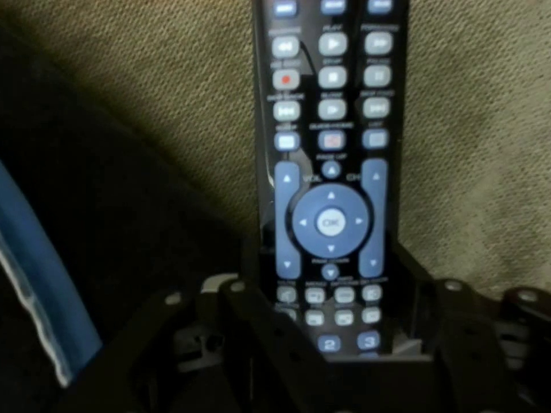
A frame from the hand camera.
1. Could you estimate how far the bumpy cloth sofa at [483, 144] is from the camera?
Close to 25.4 centimeters.
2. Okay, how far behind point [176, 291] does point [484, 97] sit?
The gap is 12.9 centimeters.
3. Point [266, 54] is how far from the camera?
Looks like 13.5 centimeters.
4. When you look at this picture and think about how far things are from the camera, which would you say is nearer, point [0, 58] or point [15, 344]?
Point [15, 344] sits closer.
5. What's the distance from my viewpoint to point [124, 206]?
About 16.7 centimeters.
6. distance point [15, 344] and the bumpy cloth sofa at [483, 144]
I get 25.1 centimeters.
